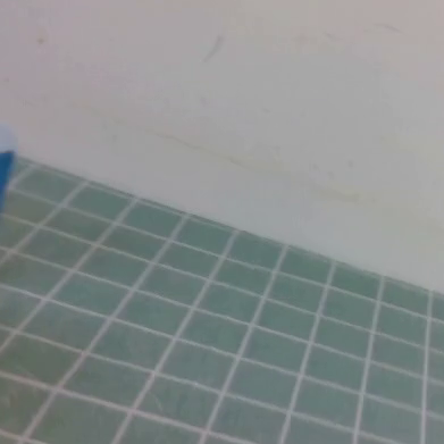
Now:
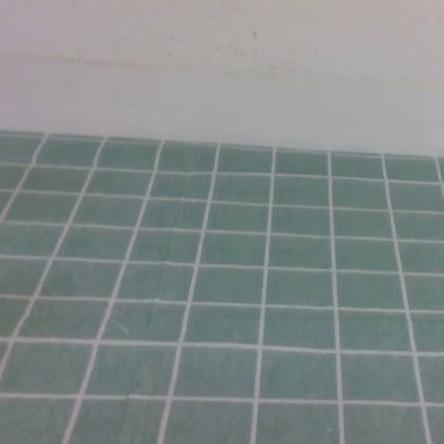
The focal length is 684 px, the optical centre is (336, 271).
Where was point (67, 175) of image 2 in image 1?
[145, 241]
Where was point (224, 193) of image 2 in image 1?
[279, 293]
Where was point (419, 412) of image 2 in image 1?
out of view
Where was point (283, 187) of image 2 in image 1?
[334, 301]
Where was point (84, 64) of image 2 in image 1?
[189, 147]
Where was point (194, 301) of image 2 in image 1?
[229, 392]
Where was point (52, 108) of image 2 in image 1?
[148, 176]
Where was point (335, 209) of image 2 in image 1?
[377, 335]
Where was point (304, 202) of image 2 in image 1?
[351, 321]
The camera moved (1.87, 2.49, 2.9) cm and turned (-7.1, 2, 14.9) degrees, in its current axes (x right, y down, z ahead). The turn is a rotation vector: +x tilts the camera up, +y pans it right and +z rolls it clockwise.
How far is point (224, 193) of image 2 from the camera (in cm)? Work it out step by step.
Same point in image 1: (279, 293)
Lens distortion: small
Without the rotation = (279, 293) rotated by (7.1, -2, -14.9) degrees = (252, 226)
Disparity in y = 226 - 193 = 33 px
Pixels from centre = 226 - 271 = -45 px
Depth = (focal length * move down - pixels from centre * move ahead) / disparity = (684 * 2.49 - (-45) * 2.9) / 33 = (1703.16 - (-130.5)) / 33 = 1833.66 / 33 = 55.6 cm
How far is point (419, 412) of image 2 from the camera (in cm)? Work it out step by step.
Same point in image 1: out of view, so can't triangulate
Estimated depth: about 40.2 cm
